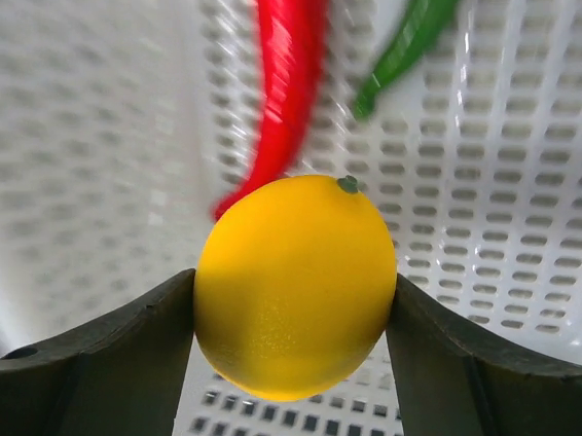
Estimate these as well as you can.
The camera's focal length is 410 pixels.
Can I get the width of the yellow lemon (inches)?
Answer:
Approx. 2.4 in.
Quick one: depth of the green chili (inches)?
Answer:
Approx. 5.1 in.
